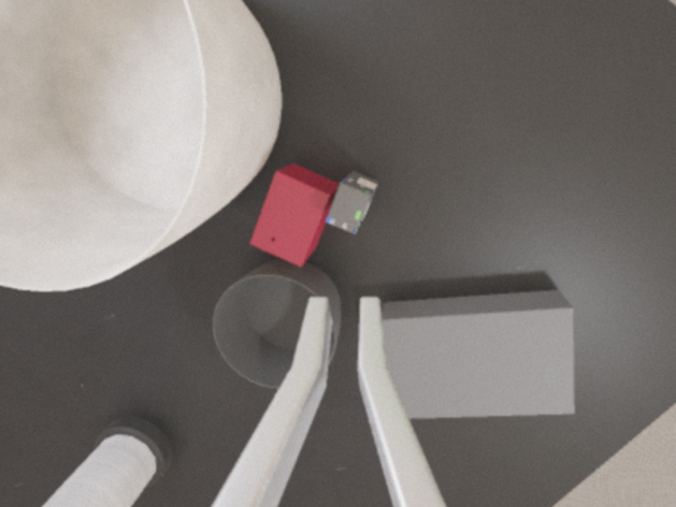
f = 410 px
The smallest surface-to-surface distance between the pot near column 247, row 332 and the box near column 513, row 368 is 4.0 centimeters.
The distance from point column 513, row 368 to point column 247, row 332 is 27.0 centimeters.
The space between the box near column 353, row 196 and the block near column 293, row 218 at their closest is 0.6 centimeters.
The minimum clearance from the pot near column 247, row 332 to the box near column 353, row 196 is 6.5 centimeters.
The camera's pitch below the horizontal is 68 degrees.
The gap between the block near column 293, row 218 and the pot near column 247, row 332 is 1.1 centimeters.
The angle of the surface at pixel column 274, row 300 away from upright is 90 degrees.
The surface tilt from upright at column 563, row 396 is 90 degrees.
